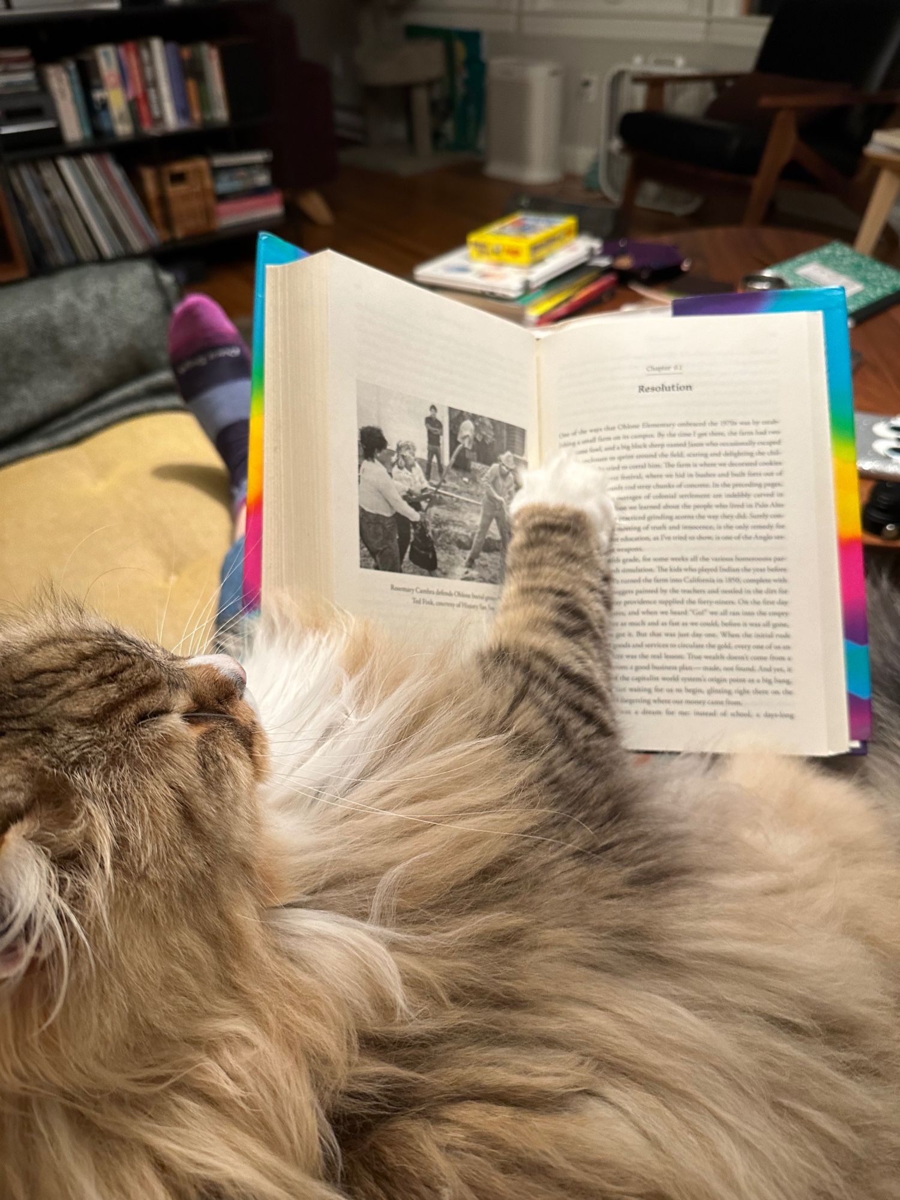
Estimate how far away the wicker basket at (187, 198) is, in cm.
322.3
